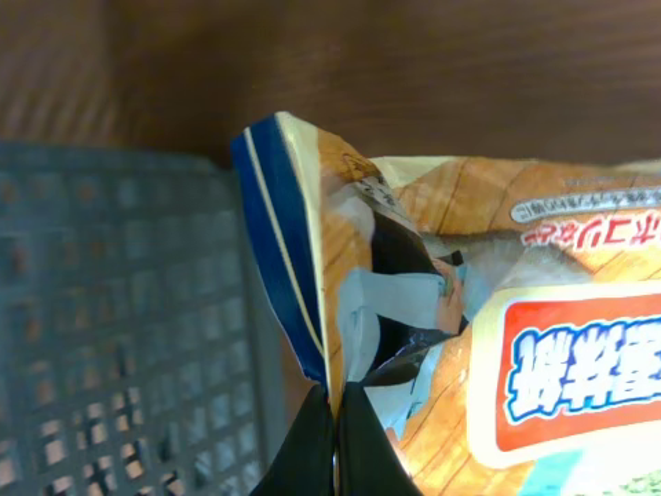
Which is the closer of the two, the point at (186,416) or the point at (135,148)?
The point at (186,416).
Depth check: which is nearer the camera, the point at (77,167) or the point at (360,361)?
The point at (360,361).
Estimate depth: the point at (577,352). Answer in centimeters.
16.0 cm.
